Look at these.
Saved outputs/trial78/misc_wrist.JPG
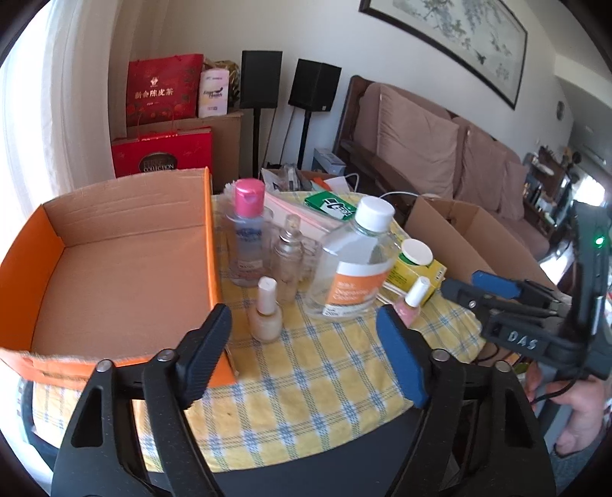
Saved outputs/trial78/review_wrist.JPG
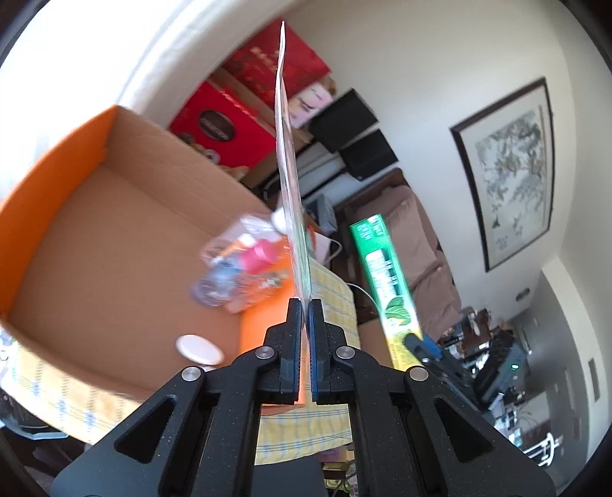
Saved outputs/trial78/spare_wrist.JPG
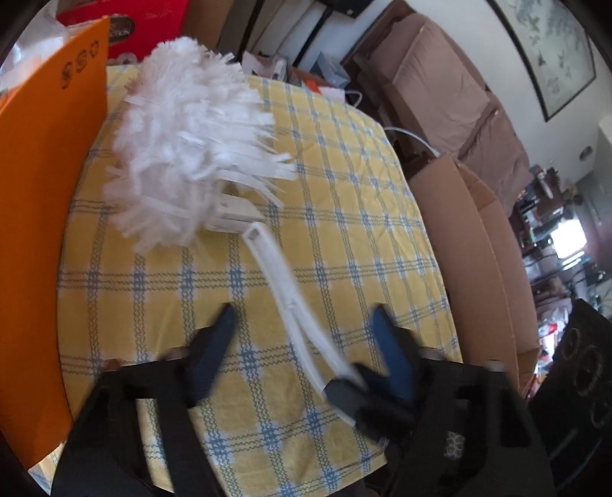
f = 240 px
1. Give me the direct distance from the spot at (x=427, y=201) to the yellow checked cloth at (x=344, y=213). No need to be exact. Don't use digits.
Sixteen centimetres.
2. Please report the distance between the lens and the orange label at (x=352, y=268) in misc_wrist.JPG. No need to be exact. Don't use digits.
Nineteen centimetres.
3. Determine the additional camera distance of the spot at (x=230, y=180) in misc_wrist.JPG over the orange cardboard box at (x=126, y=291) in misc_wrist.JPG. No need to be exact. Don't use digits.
Fifty-five centimetres.
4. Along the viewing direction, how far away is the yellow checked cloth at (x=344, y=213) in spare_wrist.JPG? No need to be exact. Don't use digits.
Twenty centimetres.
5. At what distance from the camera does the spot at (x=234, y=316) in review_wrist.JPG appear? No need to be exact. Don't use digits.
Twenty-nine centimetres.
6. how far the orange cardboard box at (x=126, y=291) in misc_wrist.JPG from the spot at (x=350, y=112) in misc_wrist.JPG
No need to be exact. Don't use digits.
One hundred sixteen centimetres.
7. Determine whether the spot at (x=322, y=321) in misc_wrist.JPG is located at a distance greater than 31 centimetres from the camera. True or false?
False.
